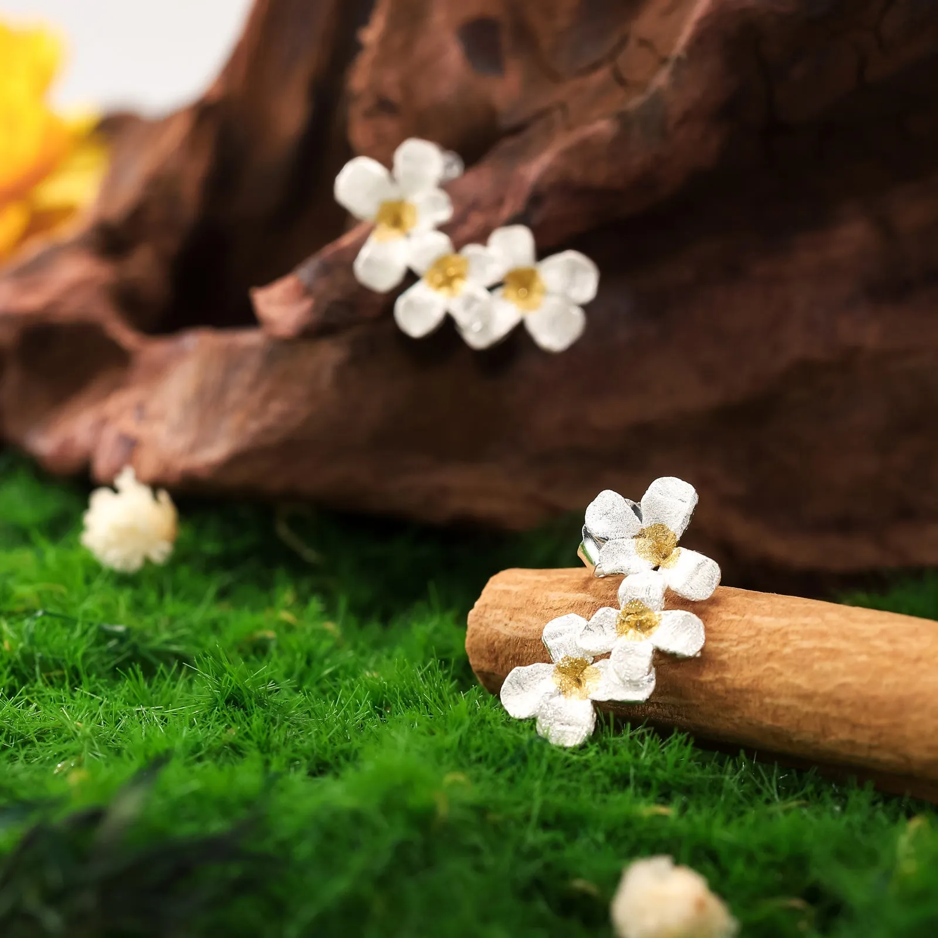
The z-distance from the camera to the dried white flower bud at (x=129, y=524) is 11 centimeters.
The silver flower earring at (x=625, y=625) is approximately 1 centimeter in width.
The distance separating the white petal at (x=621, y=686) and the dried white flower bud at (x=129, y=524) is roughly 5 centimeters.
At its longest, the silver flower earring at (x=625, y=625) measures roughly 2 centimeters.
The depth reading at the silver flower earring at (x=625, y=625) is 8 centimeters.
